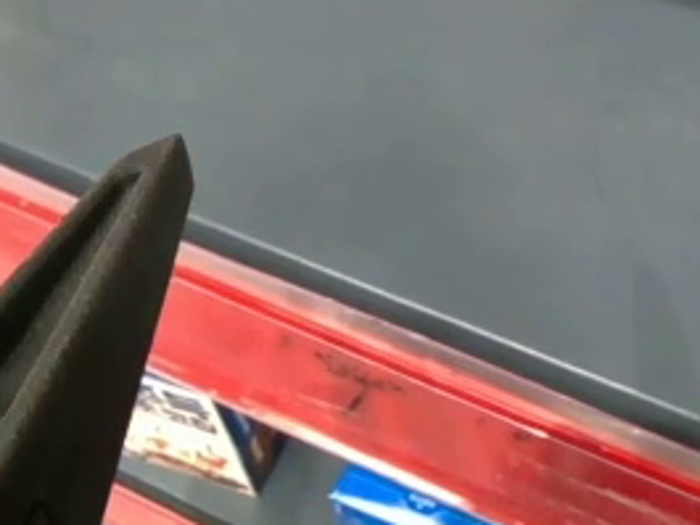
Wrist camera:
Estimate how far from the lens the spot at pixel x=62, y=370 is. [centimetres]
Its depth is about 8.8 cm.

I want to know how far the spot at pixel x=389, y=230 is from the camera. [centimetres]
It's roughly 24.9 cm from the lens.

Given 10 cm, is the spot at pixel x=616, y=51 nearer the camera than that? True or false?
false

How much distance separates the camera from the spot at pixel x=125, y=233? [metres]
Roughly 0.103 m from the viewpoint.

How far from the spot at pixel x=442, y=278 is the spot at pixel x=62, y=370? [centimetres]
Around 16.0 cm.

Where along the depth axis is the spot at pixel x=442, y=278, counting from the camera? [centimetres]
I'd say 23.9 cm.

